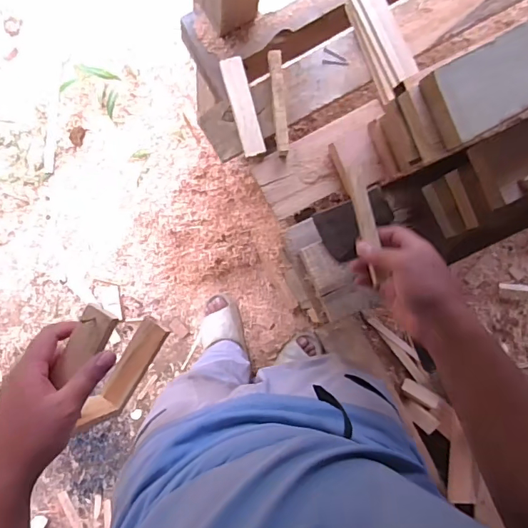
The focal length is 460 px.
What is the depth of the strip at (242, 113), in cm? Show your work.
Edges: (229, 58), (256, 156)
Physical size ~ 14.7 cm
Size in pixels = sqrt((256 - 229)**2 + (156 - 58)**2) = 102 px
Depth = focal length * physical size / size in pixels = 460 * 14.7 / 102 = 66.3 cm
